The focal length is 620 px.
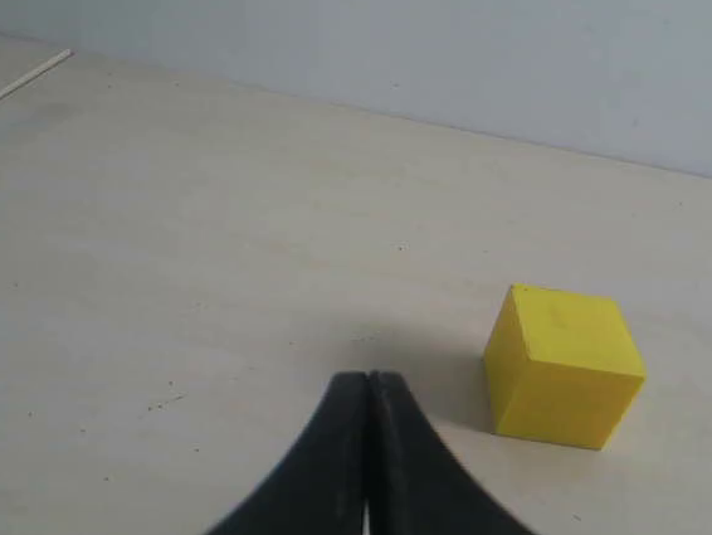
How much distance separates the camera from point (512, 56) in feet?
1.969

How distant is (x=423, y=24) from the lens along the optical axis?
595mm

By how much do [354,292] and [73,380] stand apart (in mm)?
176

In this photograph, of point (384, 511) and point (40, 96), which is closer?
point (384, 511)

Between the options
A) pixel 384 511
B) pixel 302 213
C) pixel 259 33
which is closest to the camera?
pixel 384 511

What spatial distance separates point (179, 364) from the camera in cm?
34.7

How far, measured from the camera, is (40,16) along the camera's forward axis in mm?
656

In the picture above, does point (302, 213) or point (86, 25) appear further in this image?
point (86, 25)

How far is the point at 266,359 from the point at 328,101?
38.2cm

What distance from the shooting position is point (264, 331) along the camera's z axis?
1.234ft

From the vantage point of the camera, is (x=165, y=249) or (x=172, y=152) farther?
(x=172, y=152)

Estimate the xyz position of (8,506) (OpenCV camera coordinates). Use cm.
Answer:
(-14.8, 10.2, 27.2)

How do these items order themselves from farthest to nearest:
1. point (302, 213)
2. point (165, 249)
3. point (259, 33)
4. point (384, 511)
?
point (259, 33) > point (302, 213) > point (165, 249) > point (384, 511)

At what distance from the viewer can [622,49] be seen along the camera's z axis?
1.905 feet

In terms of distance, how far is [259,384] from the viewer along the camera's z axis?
0.343 m

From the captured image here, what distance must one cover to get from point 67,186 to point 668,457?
0.438 meters

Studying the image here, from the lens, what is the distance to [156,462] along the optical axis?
298 millimetres

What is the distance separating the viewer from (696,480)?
33.4 cm

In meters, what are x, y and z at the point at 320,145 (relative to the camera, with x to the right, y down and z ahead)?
(-0.034, -0.115, 0.583)

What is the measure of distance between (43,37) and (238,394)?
1.747 ft

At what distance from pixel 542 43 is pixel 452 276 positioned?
0.284 metres

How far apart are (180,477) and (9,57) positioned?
1.746 ft

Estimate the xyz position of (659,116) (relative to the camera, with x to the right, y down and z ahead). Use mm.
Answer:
(304, -151, 616)
